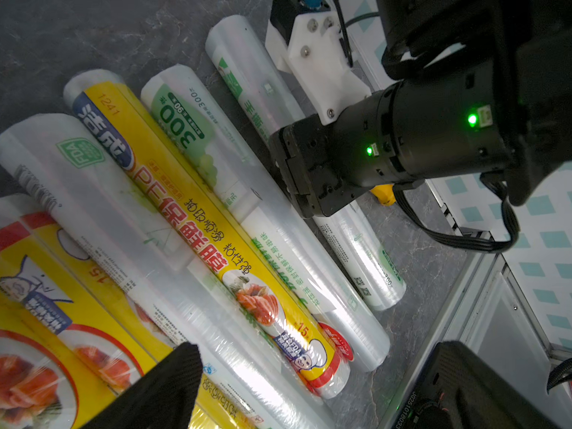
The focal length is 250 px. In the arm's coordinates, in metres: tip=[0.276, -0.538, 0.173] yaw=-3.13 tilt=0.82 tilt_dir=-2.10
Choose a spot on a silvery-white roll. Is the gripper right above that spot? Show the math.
Silvery-white roll: at (366, 255)
Spot straight below the gripper: (243, 315)
Offset right in the picture ~ 0.122 m
Offset up in the picture ~ 0.046 m
Picture right, in the arm's axes = (cos(yaw), sin(yaw)) = (cos(-3.13), sin(-3.13)) = (-1.000, -0.012)
Picture up, in the arm's axes = (-sin(yaw), cos(yaw)) = (0.012, -1.000)
Move = offset right * picture right + offset up * picture up = 0.122 * (-1.000, -0.012) + 0.046 * (0.012, -1.000) = (-0.121, -0.047) m
Target = tip + move = (0.276, -0.538) + (-0.121, -0.047) = (0.155, -0.585) m
Distance to move = sqrt((-0.121)**2 + (-0.047)**2) = 0.130 m
Lined up (within 0.02 m)? 0.130 >= 0.02, so no
